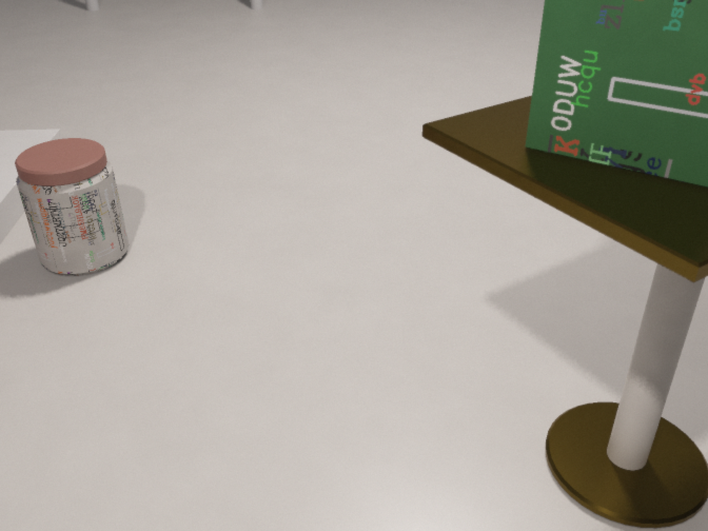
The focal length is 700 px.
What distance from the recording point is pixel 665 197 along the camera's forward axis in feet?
0.91

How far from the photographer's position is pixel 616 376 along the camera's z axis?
1.839 feet

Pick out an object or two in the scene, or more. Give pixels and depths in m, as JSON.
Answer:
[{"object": "jar", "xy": [72, 205], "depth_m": 0.644}]

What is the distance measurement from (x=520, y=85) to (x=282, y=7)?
0.71 meters

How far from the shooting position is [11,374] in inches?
22.39

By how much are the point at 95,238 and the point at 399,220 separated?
1.040 feet

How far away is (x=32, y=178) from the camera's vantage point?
24.87 inches

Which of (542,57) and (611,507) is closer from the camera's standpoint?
(542,57)

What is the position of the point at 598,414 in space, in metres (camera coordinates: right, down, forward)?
(0.179, 0.109, 0.515)

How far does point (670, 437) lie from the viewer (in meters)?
0.49

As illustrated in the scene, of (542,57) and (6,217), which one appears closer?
(542,57)

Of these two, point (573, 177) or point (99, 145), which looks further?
point (99, 145)

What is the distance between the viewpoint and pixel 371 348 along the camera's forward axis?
0.59m

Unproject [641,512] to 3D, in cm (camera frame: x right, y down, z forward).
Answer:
(18.1, 15.6, 44.3)

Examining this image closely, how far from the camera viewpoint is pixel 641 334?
42.4 cm

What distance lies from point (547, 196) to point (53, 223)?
51.0cm

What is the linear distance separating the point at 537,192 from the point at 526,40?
1.18 metres

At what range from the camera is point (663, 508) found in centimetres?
44.6
